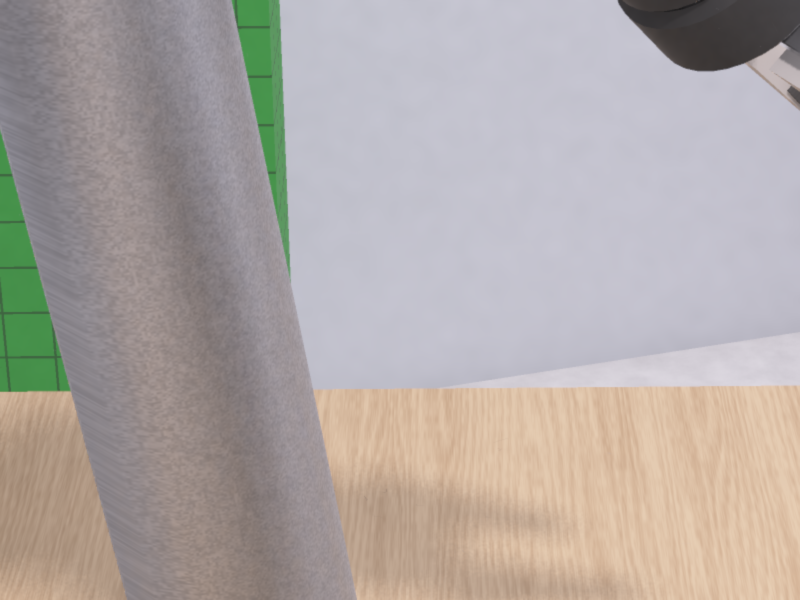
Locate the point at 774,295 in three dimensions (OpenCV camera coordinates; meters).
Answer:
(0.536, -0.006, 3.607)

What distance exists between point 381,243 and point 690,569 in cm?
199.5

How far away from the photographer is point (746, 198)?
3.526 metres

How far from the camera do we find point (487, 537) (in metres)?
1.451

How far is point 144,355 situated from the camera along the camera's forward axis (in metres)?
0.812

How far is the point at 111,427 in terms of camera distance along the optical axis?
834mm

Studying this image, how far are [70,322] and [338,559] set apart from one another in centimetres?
14.1

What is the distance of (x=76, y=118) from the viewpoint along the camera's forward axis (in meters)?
0.768

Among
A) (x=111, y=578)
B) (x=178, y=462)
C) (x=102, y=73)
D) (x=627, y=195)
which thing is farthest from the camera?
(x=627, y=195)

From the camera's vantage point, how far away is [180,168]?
783mm

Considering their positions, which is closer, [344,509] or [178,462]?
[178,462]

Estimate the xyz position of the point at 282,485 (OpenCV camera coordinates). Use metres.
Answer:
(-0.040, 0.063, 0.852)

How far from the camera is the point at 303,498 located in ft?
2.833

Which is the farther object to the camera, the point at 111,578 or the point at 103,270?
the point at 111,578

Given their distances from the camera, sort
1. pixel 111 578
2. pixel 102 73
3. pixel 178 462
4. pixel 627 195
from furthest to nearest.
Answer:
pixel 627 195, pixel 111 578, pixel 178 462, pixel 102 73

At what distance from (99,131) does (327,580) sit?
20.0 centimetres

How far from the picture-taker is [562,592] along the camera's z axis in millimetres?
1396

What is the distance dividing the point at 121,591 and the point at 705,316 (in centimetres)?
226.5

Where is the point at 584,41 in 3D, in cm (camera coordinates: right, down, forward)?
(24.5, -34.4, 335.2)

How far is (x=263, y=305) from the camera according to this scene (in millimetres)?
824

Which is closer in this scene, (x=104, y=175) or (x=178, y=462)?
(x=104, y=175)

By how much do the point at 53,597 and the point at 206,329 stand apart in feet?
2.046

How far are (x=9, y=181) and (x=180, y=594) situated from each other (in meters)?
1.553
